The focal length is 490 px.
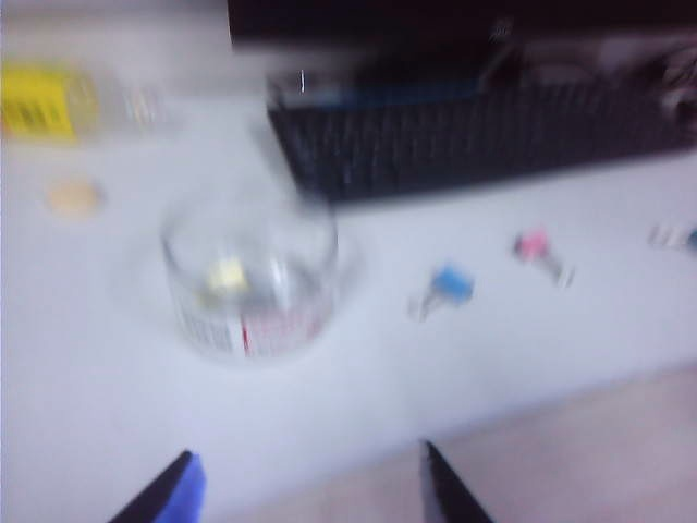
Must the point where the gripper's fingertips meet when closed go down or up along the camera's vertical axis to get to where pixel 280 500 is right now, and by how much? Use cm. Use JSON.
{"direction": "down", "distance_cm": 7.5}

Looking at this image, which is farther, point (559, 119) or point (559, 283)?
point (559, 119)

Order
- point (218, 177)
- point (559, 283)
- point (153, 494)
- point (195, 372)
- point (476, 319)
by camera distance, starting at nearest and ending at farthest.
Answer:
point (153, 494) < point (195, 372) < point (476, 319) < point (559, 283) < point (218, 177)

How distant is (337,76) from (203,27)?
14.2cm

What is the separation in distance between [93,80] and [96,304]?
0.694 ft

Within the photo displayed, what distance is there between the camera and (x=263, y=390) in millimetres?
268

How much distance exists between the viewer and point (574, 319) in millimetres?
331

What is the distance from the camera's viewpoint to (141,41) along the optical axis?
479 millimetres

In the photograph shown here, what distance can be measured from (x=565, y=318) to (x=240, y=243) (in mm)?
224

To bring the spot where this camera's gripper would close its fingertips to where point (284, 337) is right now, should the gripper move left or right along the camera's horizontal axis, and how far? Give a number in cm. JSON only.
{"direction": "left", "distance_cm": 3.3}

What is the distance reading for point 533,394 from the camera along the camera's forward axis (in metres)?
0.29

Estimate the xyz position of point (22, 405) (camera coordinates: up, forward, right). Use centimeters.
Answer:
(-7.1, 24.7, -16.7)

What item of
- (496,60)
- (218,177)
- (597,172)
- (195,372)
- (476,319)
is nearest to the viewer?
(195,372)

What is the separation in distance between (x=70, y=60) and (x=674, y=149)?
599 mm

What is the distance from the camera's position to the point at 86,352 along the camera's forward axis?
0.27 m

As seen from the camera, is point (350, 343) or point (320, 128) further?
point (320, 128)

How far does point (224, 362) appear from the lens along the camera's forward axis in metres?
0.28

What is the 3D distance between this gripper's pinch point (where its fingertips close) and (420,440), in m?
0.18

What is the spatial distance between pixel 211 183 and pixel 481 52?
1.153 feet

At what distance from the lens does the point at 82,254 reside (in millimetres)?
326

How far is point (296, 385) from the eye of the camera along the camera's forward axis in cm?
27.3

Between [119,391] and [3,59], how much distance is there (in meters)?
0.38

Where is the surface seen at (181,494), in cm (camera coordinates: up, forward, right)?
(-4.1, 8.8, -3.1)

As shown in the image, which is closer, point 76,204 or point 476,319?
point 476,319

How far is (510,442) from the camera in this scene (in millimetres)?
302

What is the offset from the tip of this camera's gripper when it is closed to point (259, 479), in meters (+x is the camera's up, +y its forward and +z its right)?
(-0.065, 0.140, -0.037)

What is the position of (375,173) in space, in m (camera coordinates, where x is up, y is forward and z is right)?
(0.072, 0.397, 0.014)
